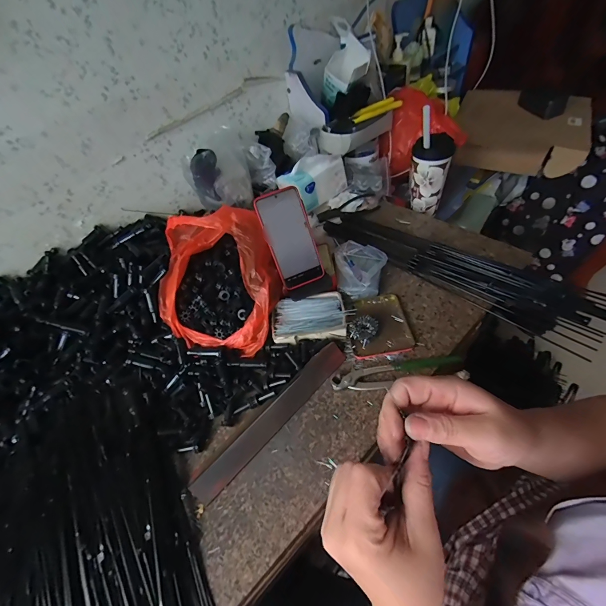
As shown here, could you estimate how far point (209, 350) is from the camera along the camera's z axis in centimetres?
51.1

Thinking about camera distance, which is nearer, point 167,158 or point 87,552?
point 87,552

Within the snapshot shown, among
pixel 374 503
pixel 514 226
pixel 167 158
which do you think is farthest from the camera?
pixel 514 226

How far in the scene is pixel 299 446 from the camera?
1.454 feet

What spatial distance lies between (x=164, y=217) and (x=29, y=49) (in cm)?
32.8

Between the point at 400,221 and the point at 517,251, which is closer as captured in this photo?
the point at 517,251

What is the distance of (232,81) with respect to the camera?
0.708 meters

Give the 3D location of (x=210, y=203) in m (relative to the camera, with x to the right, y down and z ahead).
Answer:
(-0.206, -0.223, 0.701)

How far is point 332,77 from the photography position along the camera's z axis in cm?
78.9

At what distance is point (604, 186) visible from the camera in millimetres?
992

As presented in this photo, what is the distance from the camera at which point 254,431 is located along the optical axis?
45.7 centimetres

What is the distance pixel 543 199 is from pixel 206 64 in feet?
3.696

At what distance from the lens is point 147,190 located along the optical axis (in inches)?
27.13

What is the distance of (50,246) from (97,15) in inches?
16.12

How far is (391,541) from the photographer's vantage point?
0.611 feet

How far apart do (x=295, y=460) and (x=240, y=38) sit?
84.0 centimetres

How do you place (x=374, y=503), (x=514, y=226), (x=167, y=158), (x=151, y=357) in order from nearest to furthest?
1. (x=374, y=503)
2. (x=151, y=357)
3. (x=167, y=158)
4. (x=514, y=226)

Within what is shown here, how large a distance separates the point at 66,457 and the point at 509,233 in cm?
142.2

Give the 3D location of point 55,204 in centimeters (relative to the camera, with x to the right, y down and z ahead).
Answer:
(-47.3, -18.9, 59.8)

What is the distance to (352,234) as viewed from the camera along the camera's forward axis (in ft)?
2.384

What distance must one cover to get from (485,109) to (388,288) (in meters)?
0.767

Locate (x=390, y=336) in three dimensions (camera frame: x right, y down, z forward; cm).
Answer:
(14.8, 5.7, 53.2)

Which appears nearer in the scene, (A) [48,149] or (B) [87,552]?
(B) [87,552]
